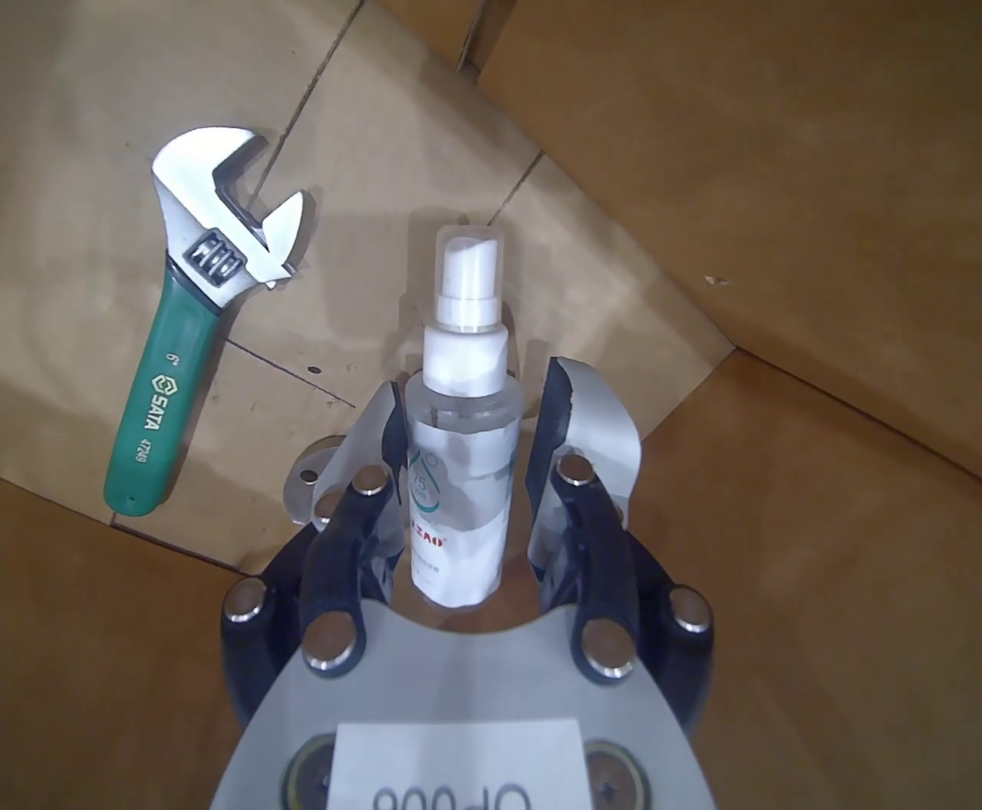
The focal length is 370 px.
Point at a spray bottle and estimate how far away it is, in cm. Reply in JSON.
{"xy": [462, 403], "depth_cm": 10.8}
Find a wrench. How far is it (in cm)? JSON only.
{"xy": [219, 251], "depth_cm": 10.8}
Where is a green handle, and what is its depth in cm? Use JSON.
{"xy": [179, 344], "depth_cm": 11.9}
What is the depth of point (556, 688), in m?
0.05
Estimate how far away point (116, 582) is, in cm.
13.9
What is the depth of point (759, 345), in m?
0.13
